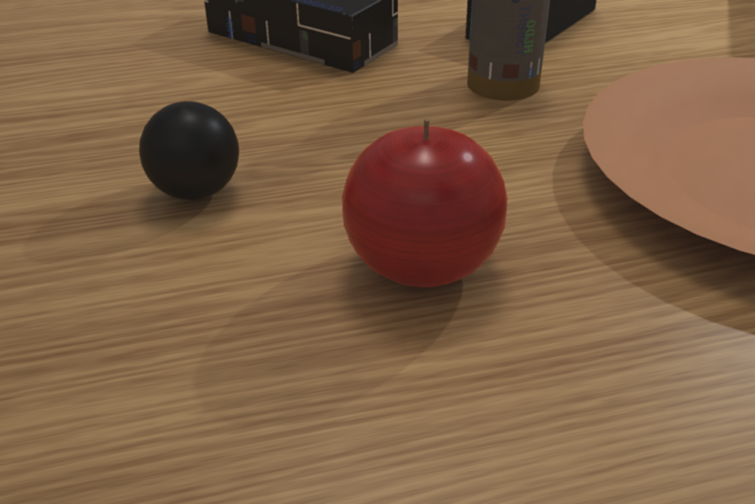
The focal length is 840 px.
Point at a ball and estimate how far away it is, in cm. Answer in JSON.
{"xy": [189, 150], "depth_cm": 46.0}
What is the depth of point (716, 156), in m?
0.525
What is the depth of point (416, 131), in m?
0.406
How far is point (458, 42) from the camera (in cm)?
68.1
